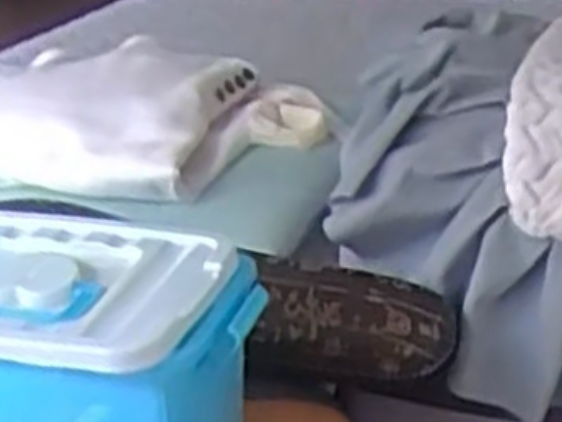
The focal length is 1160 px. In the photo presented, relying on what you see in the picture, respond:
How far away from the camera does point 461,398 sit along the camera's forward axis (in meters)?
0.956

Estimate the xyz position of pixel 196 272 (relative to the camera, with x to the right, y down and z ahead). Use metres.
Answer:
(-0.055, 0.040, 0.750)

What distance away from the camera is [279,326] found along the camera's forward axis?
885 mm

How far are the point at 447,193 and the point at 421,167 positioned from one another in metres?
0.028

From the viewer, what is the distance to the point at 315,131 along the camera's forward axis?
1114 mm

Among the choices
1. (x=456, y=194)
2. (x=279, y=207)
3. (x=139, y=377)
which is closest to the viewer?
(x=139, y=377)

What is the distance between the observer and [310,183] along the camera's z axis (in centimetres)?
103.6

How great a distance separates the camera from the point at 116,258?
30.87 inches

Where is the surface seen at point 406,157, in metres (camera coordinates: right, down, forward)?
(0.096, -0.041, 0.885)

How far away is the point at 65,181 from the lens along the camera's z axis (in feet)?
3.471

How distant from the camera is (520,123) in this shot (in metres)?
0.879

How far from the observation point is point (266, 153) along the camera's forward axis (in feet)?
3.564

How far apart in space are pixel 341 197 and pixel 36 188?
303mm

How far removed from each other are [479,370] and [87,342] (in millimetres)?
381

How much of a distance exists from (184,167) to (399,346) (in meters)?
0.296

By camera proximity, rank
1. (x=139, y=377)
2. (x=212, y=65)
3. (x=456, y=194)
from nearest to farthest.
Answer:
1. (x=139, y=377)
2. (x=456, y=194)
3. (x=212, y=65)

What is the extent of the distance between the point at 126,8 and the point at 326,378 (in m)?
1.122

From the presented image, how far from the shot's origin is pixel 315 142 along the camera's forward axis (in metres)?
1.111

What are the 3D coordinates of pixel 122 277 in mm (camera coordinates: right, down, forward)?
(-105, 44, 765)

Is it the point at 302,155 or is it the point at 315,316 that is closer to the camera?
the point at 315,316

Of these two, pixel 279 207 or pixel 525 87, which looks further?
pixel 279 207

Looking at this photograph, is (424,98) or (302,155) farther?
(302,155)

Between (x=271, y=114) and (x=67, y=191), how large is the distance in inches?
8.79
